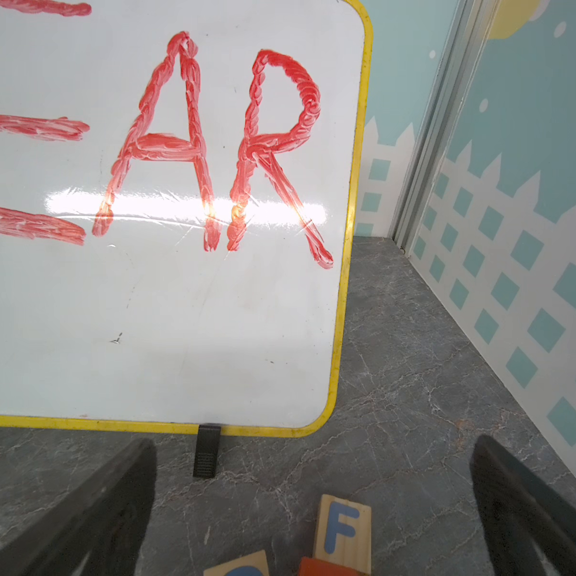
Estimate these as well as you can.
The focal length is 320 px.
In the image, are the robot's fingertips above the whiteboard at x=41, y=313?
Nope.
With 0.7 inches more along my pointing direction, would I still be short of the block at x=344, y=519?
Yep.
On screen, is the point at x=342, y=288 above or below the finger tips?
Above.
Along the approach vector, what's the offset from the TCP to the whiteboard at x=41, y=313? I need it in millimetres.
Roughly 94 millimetres.
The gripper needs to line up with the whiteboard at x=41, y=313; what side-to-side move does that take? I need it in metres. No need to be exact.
Left by 0.16 metres.
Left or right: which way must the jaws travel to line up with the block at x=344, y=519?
Right.
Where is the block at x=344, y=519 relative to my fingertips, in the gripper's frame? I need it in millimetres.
Right by 16 millimetres, down by 103 millimetres, forward by 42 millimetres.
